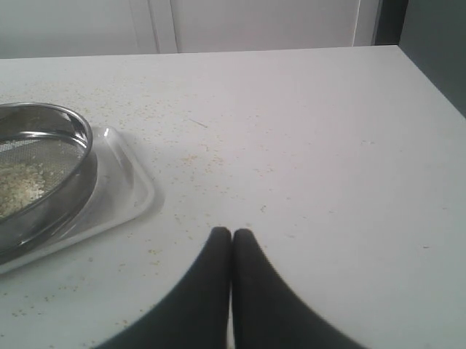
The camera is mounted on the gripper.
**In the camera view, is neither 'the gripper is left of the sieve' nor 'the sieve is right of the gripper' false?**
No.

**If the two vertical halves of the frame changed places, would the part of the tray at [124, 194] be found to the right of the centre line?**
Yes.

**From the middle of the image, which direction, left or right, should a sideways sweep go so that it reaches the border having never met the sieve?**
Right.

